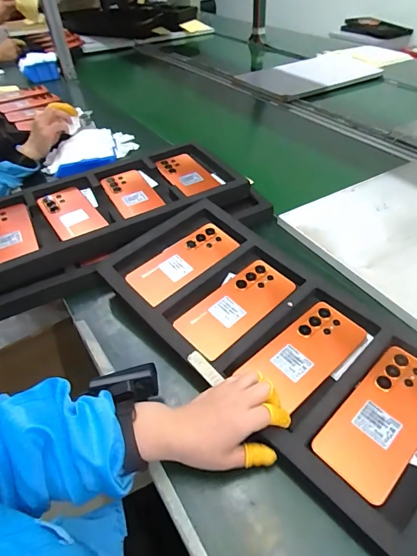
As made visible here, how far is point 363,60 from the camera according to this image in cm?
145.4

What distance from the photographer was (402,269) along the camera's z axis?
53.6 cm

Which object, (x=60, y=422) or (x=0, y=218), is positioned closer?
(x=60, y=422)

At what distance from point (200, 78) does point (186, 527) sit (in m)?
1.561

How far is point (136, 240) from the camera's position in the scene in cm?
57.3

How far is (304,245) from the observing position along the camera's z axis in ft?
1.946

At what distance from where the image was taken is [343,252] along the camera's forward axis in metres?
0.561

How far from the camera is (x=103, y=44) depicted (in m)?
1.716

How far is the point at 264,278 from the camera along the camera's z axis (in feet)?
1.733

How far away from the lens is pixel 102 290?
596mm

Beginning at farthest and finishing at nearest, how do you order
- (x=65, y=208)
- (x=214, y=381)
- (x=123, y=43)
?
(x=123, y=43) > (x=65, y=208) > (x=214, y=381)

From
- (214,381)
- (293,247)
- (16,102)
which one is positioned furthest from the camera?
(16,102)

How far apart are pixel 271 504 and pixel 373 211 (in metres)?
0.499

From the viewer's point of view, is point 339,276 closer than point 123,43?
Yes

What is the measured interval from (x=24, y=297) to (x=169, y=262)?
0.707ft

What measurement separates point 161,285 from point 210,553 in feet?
1.001

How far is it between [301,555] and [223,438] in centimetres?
11.5

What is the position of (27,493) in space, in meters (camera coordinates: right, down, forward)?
(-0.156, 0.185, 0.336)

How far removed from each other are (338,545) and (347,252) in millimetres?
374

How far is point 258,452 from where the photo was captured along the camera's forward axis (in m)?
0.368

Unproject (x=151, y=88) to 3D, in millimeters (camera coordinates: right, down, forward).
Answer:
(-276, -934, 1766)

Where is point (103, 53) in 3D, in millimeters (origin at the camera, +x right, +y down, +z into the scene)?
(-486, -1053, 1684)

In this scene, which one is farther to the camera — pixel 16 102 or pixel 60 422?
pixel 16 102
